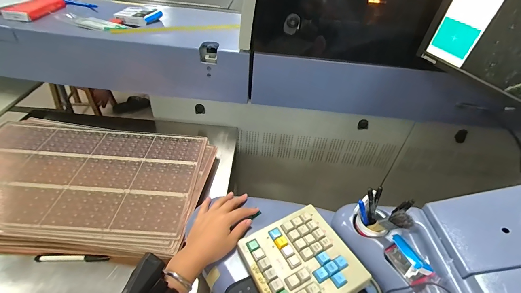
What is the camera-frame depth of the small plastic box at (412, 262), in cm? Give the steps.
Edge pixels: (392, 235), (433, 276)
Real size parallel to the image plane ≈ 9.0 cm
Size in the image = √((433 - 392)² + (276 - 235)²) = 58 px
Focal length ≈ 270 px
Distance = focal length · real size / size in the image = 270 · 9.0 / 58 = 41.9 cm
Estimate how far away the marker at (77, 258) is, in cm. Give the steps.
Edge pixels: (34, 258), (110, 258)
Real size parallel to the image plane ≈ 15.5 cm
Size in the image = 110 - 34 = 76 px
Distance = focal length · real size / size in the image = 270 · 15.5 / 76 = 55.1 cm
